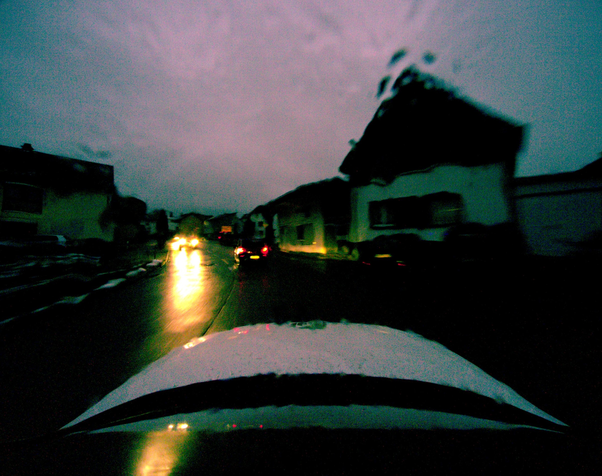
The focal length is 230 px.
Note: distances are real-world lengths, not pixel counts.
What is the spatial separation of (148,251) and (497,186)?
54.9 feet

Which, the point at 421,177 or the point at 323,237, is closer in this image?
the point at 421,177

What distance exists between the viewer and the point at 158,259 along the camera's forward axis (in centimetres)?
1346

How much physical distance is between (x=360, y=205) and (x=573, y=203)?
8098mm

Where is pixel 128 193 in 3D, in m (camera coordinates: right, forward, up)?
(-26.87, 34.20, 6.49)

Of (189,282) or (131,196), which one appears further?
(131,196)

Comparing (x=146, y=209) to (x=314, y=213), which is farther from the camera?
(x=146, y=209)

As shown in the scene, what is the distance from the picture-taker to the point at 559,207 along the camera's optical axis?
8069 millimetres

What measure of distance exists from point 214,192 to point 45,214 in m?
26.8

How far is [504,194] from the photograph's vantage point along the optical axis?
29.3 ft

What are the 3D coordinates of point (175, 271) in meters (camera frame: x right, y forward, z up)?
(-6.11, 10.58, -1.62)

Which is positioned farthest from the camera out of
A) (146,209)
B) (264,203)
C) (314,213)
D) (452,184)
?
(146,209)

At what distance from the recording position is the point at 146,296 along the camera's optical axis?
6255mm

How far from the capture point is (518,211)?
8.78 metres

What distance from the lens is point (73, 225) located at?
19.7m

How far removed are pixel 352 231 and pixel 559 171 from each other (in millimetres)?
8476

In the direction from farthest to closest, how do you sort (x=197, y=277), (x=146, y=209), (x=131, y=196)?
(x=131, y=196)
(x=146, y=209)
(x=197, y=277)

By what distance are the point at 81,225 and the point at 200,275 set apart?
19.0 meters

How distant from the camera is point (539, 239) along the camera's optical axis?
8.39 m

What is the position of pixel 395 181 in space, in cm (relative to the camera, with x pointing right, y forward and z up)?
(475, 1179, 284)

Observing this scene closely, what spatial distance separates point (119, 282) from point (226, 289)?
413 centimetres

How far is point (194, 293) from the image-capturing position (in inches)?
256

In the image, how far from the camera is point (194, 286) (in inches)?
284
